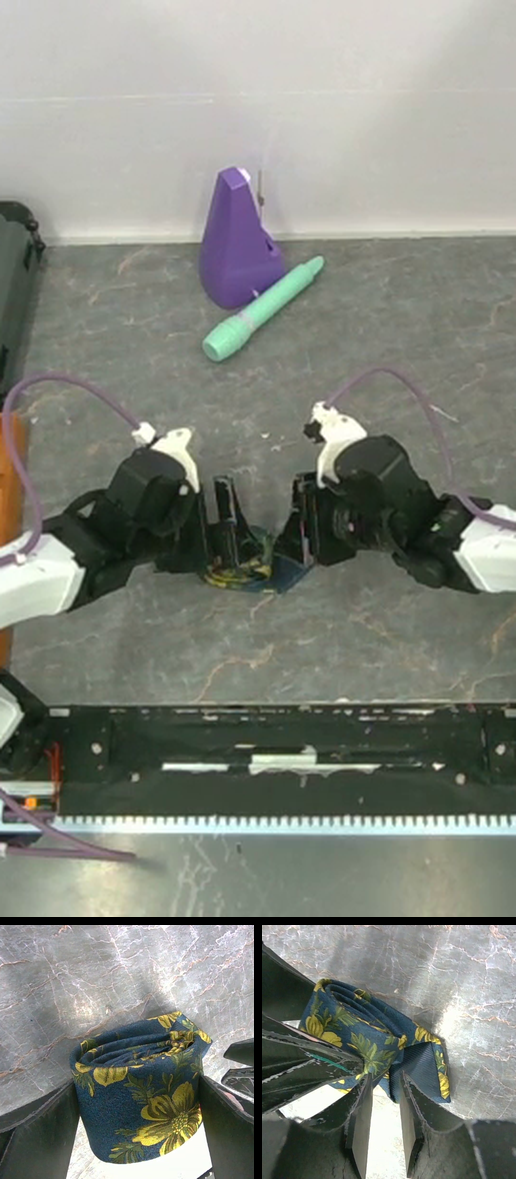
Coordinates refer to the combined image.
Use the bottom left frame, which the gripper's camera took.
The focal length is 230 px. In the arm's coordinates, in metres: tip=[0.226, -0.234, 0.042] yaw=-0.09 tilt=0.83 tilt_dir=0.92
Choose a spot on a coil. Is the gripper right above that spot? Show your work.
Coil: pixel (142, 1084)
Where the gripper would land: (139, 1081)
Error right in the image ~ -0.017 m
Error up in the image ~ 0.011 m
Image right, in the arm's axes = (cos(yaw), sin(yaw)) = (cos(-0.09), sin(-0.09)) = (0.996, -0.090)
Image up, in the arm's axes = (-sin(yaw), cos(yaw)) = (0.090, 0.996)
Move = error right * image right + error up * image up = -0.017 * (0.996, -0.090) + 0.011 * (0.090, 0.996) = (-0.016, 0.012) m
Target = tip + move = (0.226, -0.234) + (-0.016, 0.012) = (0.210, -0.222) m
Length of the move = sqrt((-0.016)**2 + 0.012**2) = 0.02000 m
Lined up (within 0.02 m)? 0.02000 >= 0.02, so no
